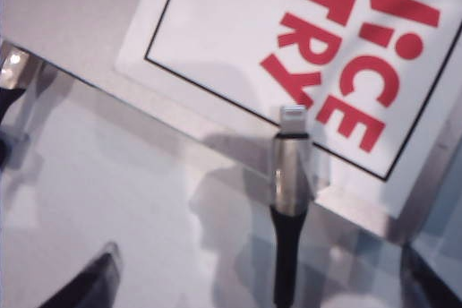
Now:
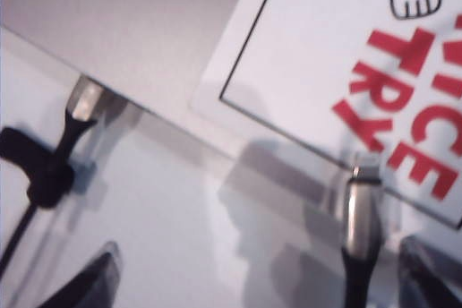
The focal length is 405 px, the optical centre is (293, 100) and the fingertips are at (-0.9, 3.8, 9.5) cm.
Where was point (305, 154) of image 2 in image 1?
[235, 113]
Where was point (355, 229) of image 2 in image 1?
[282, 185]
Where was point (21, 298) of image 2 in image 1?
out of view
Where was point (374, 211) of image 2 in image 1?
[300, 166]
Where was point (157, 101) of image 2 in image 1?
[81, 66]
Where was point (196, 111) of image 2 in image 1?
[122, 74]
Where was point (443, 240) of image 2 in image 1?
[371, 192]
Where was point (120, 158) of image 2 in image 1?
[54, 129]
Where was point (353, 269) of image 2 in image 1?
[281, 227]
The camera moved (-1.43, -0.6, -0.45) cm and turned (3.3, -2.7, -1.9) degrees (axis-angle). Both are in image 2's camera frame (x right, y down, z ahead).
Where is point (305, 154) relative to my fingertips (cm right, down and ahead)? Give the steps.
Match in image 1: (235, 113)
Lens distortion: small
With the camera's turn undone = (235, 113) rotated by (-3.3, 2.7, 1.9) degrees = (253, 135)
Parallax in x = 253 − 305 = -52 px
Pixels from centre = 253 − 293 = -40 px
Depth = (focal length × move right − pixels from centre × move ahead) ÷ parallax = (405 × (-1.43) − (-40) × (-0.45)) ÷ (-52) = (-579.15 − 18) ÷ (-52) = -597.15 ÷ (-52) = 11.5 cm
Right of the camera = (x − centre x) × depth ÷ focal length = (305 − 293) × 11.5 ÷ 405 = 0.3 cm
Down from the camera = (y − centre y) × depth ÷ focal length = (154 − 100) × 11.5 ÷ 405 = 1.5 cm
Offset = (right, down, depth) − fingertips = (0.3, 1.5, 11.5) − (-0.9, 3.8, 9.5) = (1.2, -2.3, 2.0) cm
Between the fingers? no
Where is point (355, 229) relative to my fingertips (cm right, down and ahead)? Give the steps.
Match in image 1: (282, 185)
Lens distortion: small
With the camera's turn undone = (282, 185) rotated by (-3.3, 2.7, 1.9) degrees = (298, 210)
Parallax in x = 298 − 355 = -57 px
Pixels from centre = 298 − 293 = 5 px
Depth = (focal length × move right − pixels from centre × move ahead) ÷ parallax = (405 × (-1.43) − 5 × (-0.45)) ÷ (-57) = (-579.15 − (-2.25)) ÷ (-57) = -576.9 ÷ (-57) = 10.1 cm
Right of the camera = (x − centre x) × depth ÷ focal length = (355 − 293) × 10.1 ÷ 405 = 1.5 cm
Down from the camera = (y − centre y) × depth ÷ focal length = (229 − 100) × 10.1 ÷ 405 = 3.2 cm
Offset = (right, down, depth) − fingertips = (1.5, 3.2, 10.1) − (-0.9, 3.8, 9.5) = (2.4, -0.6, 0.6) cm
Between the fingers? maybe
